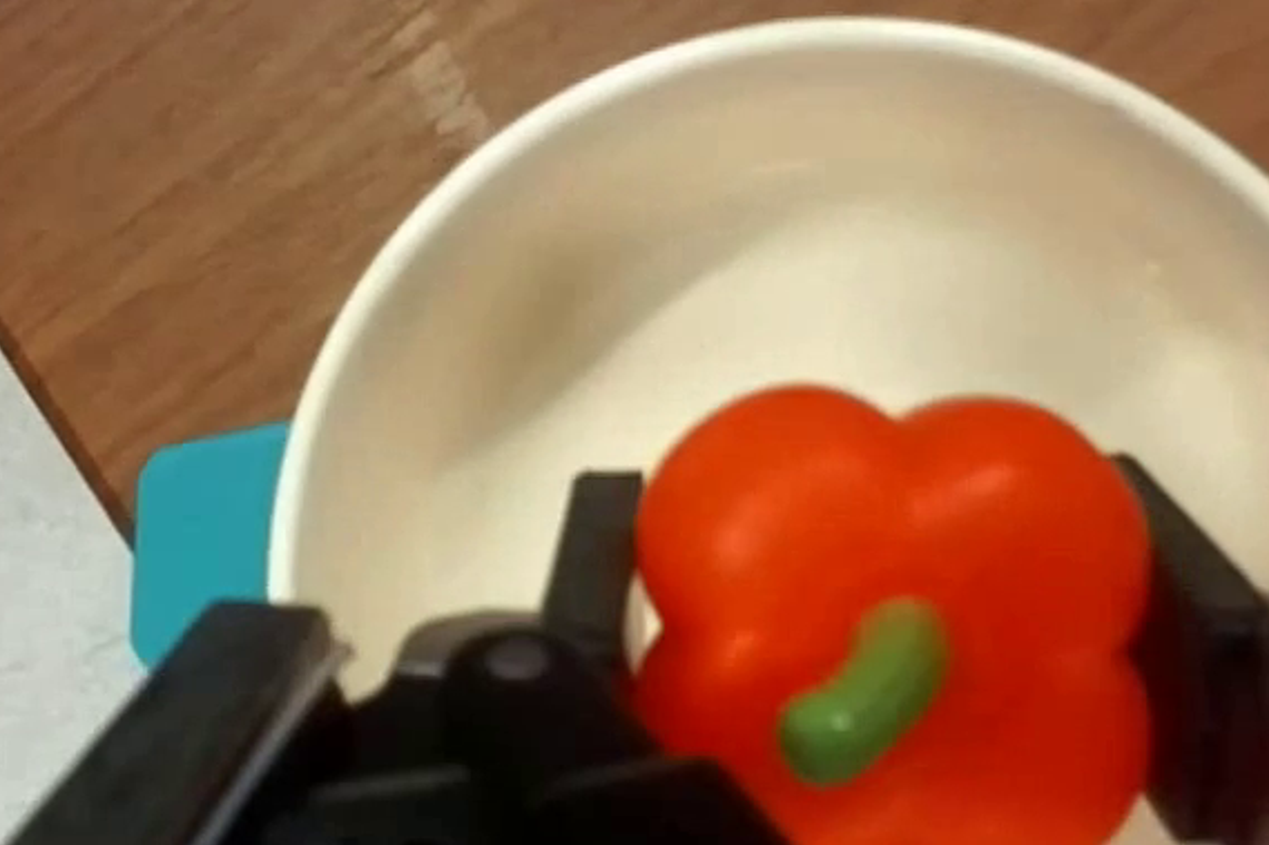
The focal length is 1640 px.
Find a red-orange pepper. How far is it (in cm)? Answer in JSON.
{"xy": [888, 560], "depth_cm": 13.6}
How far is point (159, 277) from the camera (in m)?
0.241
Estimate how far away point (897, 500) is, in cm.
13.8
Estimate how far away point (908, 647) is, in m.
0.129
